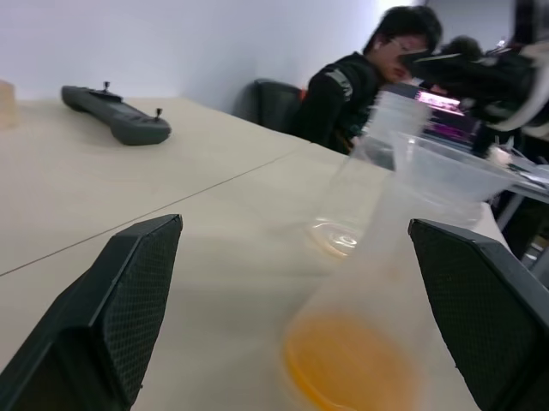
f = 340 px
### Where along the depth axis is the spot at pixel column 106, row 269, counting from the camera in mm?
65

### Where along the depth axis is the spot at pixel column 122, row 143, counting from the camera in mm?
507

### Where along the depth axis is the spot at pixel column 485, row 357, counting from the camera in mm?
66

